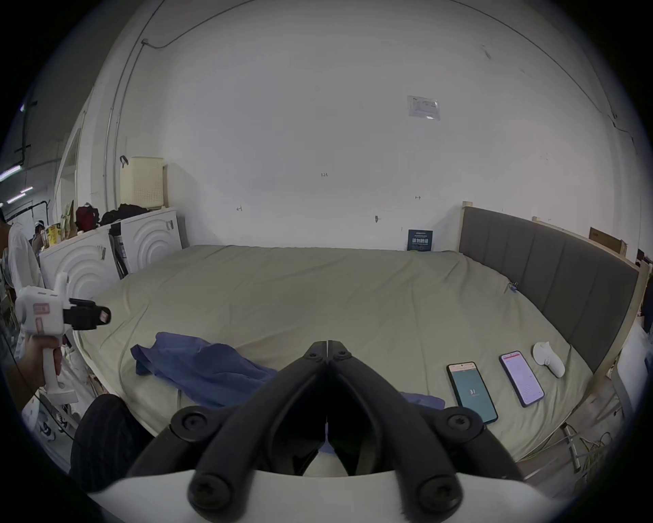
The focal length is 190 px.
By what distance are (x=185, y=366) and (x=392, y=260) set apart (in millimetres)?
947

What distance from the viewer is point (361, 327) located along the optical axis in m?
0.490

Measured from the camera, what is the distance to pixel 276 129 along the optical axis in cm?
107.3

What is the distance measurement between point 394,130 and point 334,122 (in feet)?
1.260

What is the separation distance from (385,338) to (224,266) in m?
0.841

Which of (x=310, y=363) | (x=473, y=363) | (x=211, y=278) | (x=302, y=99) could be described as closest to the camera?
(x=310, y=363)

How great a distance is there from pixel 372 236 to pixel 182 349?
1.165m

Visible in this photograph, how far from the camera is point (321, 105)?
981 mm

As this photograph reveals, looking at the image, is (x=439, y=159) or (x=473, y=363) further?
(x=439, y=159)

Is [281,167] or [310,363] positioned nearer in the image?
[310,363]

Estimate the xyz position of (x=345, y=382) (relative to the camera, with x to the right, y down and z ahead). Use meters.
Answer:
(0.008, 0.052, 0.072)

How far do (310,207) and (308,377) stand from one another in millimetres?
1230

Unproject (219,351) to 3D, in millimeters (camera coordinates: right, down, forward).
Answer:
(-210, 175, 313)

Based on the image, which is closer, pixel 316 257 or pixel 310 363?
pixel 310 363

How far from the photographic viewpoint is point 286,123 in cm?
105.0

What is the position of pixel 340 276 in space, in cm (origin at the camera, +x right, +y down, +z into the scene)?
(5.5, 6.1, 77.9)

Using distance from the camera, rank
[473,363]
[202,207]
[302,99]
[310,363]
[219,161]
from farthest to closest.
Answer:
[202,207] > [219,161] > [302,99] > [473,363] > [310,363]

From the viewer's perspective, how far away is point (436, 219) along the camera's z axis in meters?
1.130

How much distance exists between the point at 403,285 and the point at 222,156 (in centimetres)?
147.0

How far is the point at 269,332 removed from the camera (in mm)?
473

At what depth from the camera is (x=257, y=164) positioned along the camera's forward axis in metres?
1.173

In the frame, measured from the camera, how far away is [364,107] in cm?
95.1

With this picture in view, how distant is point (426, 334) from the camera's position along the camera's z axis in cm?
44.1
